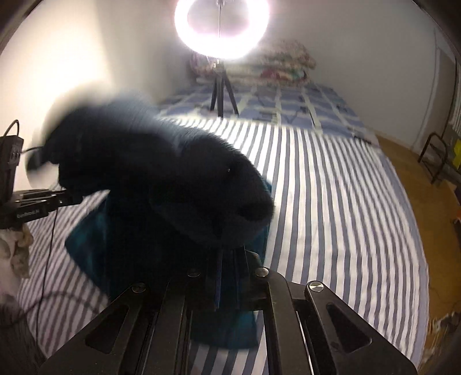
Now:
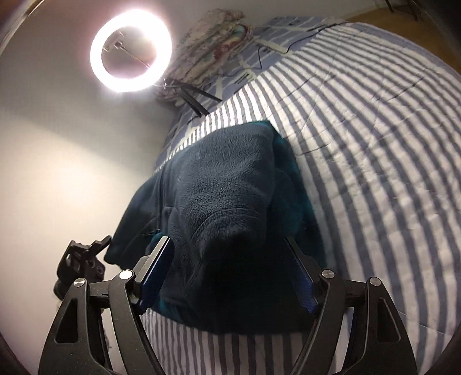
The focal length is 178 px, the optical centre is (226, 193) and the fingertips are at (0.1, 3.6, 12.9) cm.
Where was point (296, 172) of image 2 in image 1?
[266, 232]
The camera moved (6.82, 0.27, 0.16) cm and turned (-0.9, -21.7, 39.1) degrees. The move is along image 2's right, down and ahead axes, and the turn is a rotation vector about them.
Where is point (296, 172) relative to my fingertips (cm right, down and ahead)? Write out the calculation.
Same point in image 1: (266, 232)
Lens distortion: small
Without the rotation = (266, 232) rotated by (0.9, 21.7, -39.1) degrees = (361, 171)
Parallax in x = 361 - 296 = 65 px
Pixels from centre = 361 - 226 = 135 px
Depth = (focal length × move right - pixels from centre × move ahead) / parallax = (178 × 6.82 - 135 × 0.16) / 65 = (1213.96 - 21.6) / 65 = 1192.36 / 65 = 18.3 cm
Right of the camera ≈ 7.6 cm
Down from the camera ≈ -2.3 cm
From the fingertips = (right, down, depth) - fingertips = (7.6, -2.3, 18.3) - (0.1, 3.6, 12.9) = (7.5, -5.9, 5.4) cm
Between the fingers? no
